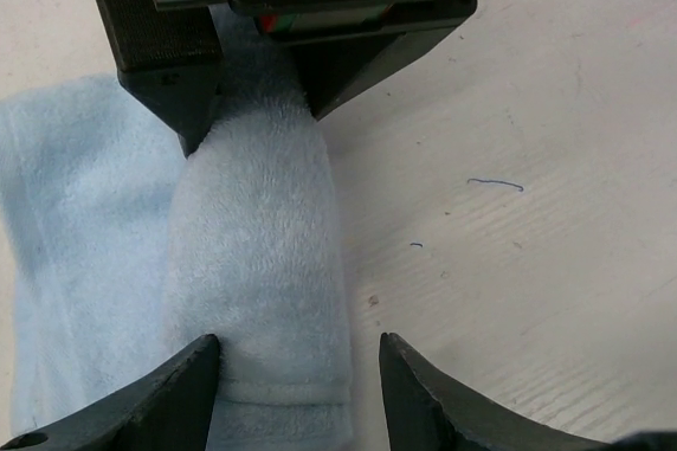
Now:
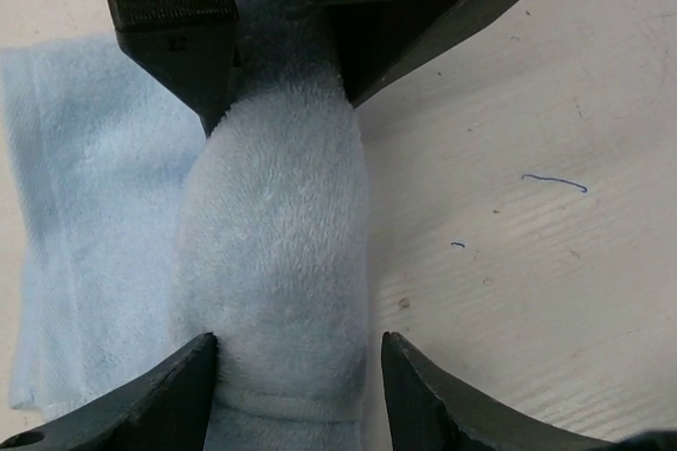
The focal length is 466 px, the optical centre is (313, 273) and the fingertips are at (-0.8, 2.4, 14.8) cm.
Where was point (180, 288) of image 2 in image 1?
[178, 294]
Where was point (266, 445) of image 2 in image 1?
[266, 433]
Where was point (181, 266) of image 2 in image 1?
[179, 273]
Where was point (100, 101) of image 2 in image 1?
[75, 143]
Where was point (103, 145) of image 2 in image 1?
[82, 183]
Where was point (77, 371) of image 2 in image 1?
[77, 393]
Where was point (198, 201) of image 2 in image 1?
[195, 208]
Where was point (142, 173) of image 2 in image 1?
[121, 206]
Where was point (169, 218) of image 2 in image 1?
[150, 245]
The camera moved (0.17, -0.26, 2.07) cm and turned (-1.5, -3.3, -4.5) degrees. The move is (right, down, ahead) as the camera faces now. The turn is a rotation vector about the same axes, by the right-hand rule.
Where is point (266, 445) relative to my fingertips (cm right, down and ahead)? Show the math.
Same point in image 1: (266, 433)
Lens distortion: small
Corrected for the turn = (266, 433) rotated by (1.5, 3.3, 4.5) degrees = (281, 416)
Parallax in y = 416 - 445 = -29 px
Pixels from centre = 416 - 273 = 143 px
Depth = (focal length * move down - pixels from centre * move ahead) / parallax = (466 * (-0.26) - 143 * 2.07) / (-29) = (-121.16 - 296.01) / (-29) = -417.17 / (-29) = 14.4 cm
Right of the camera = (x - centre x) * depth / focal length = (266 - 313) * 14.4 / 466 = -1.5 cm
Down from the camera = (y - centre y) * depth / focal length = (445 - 273) * 14.4 / 466 = 5.3 cm
Offset = (right, down, depth) - fingertips = (-1.5, 5.3, 14.4) - (-0.8, 2.4, 14.8) = (-0.7, 2.9, -0.4) cm
Between the fingers? maybe
